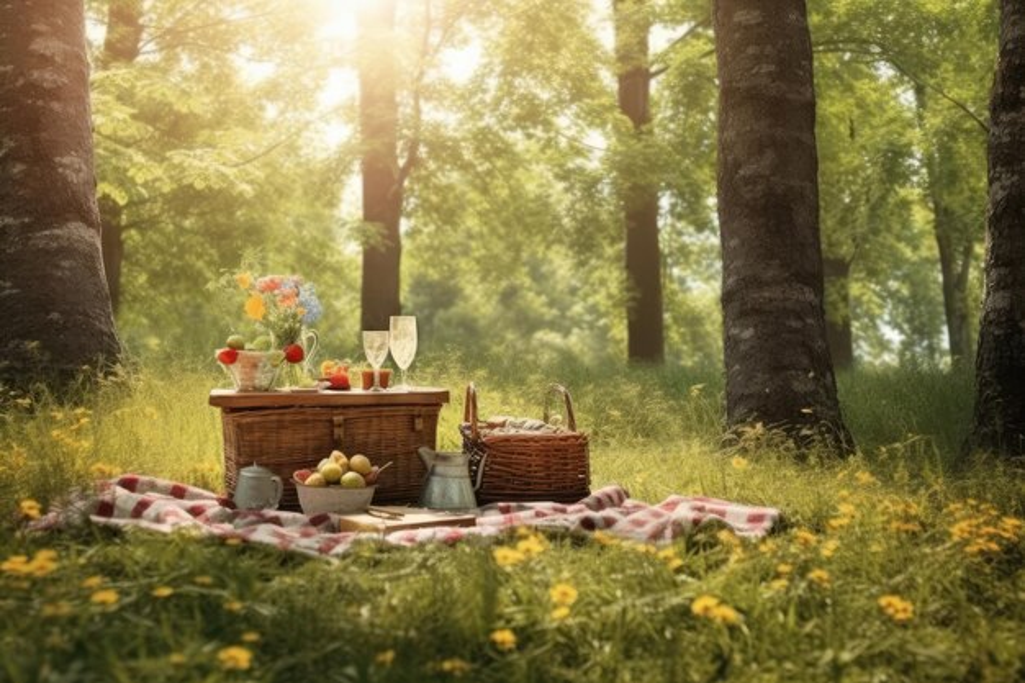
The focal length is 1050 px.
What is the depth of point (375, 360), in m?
5.918
